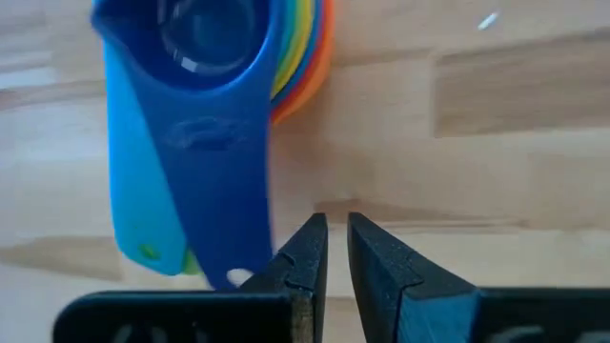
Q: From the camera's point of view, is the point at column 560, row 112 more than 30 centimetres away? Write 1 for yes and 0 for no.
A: 0
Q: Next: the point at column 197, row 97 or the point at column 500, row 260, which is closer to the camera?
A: point at column 197, row 97
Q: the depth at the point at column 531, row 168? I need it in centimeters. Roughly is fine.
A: 15
